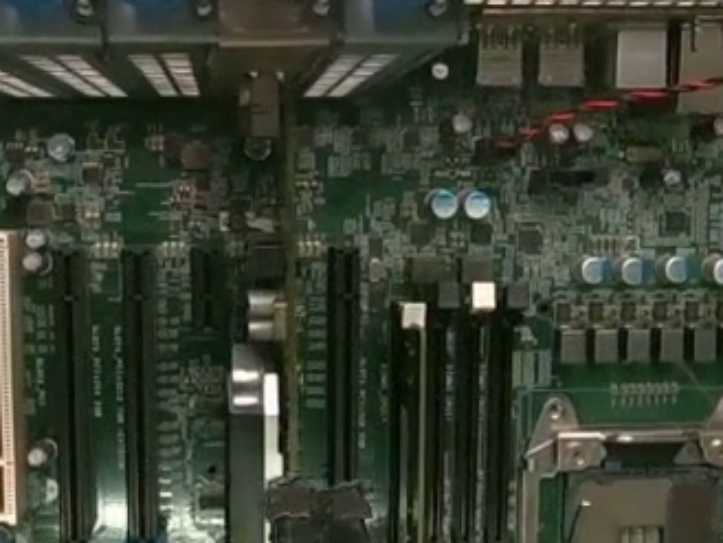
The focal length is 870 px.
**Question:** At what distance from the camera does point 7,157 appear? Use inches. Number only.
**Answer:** 9.7

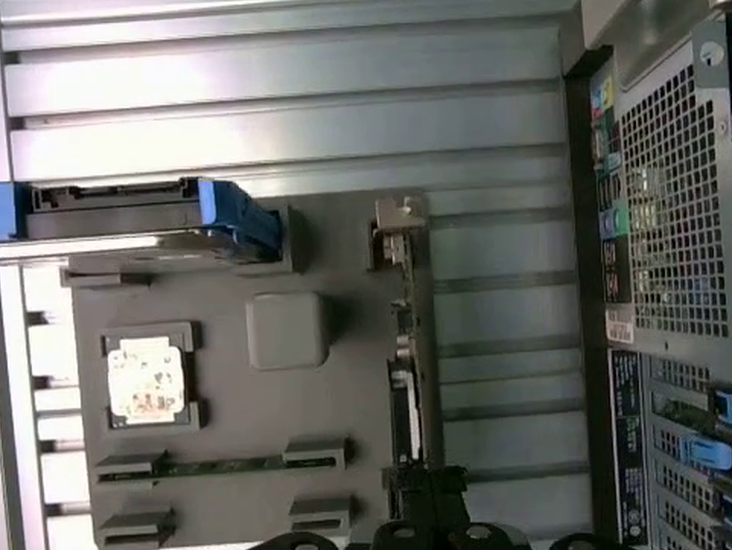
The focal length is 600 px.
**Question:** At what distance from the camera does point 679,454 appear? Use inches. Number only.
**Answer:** 11.9

